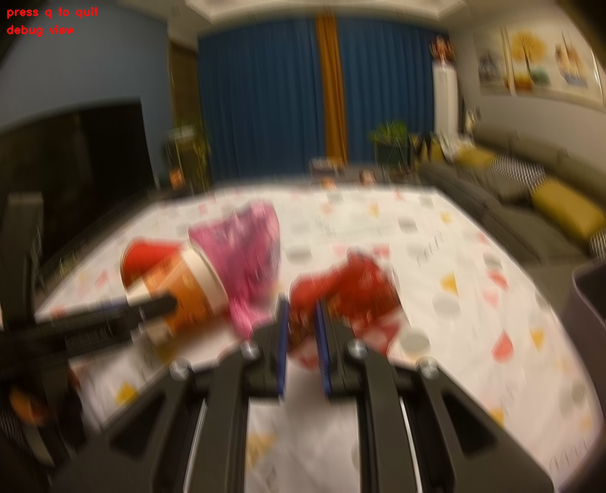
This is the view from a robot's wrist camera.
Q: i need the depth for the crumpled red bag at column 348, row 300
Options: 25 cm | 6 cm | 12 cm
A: 12 cm
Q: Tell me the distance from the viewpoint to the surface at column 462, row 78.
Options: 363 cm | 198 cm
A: 198 cm
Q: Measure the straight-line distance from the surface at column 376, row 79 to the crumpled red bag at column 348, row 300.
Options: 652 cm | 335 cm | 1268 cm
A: 335 cm
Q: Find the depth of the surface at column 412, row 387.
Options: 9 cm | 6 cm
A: 6 cm
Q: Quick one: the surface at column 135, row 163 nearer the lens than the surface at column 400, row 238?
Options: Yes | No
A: No
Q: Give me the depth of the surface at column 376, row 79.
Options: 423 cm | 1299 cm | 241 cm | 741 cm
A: 241 cm
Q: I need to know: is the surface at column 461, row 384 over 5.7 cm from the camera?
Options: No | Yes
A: Yes
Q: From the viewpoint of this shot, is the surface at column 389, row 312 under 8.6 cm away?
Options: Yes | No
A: No
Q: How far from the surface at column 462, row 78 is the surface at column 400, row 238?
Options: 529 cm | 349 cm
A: 349 cm
